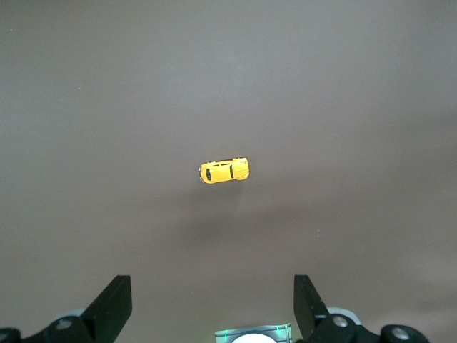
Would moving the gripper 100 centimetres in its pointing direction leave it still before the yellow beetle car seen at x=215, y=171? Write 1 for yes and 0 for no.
0
